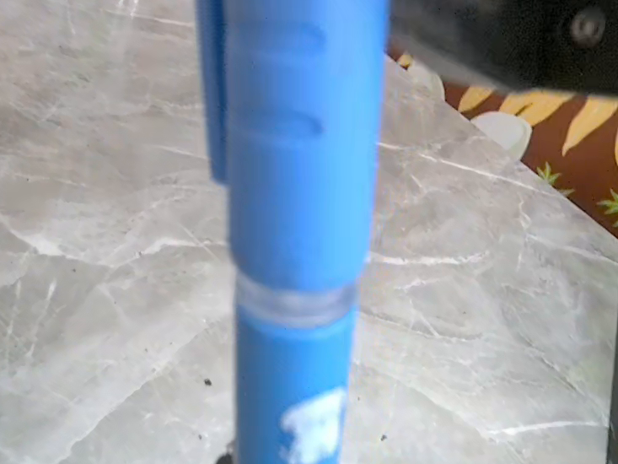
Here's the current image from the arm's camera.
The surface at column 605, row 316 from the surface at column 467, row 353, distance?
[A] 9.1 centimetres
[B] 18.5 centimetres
[B]
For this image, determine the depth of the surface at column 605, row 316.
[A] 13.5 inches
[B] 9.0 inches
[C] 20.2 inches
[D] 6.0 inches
[C]
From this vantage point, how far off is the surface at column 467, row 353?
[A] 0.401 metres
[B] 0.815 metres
[A]
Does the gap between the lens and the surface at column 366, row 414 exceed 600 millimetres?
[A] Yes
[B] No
[B]
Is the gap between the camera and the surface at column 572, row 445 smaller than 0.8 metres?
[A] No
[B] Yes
[B]
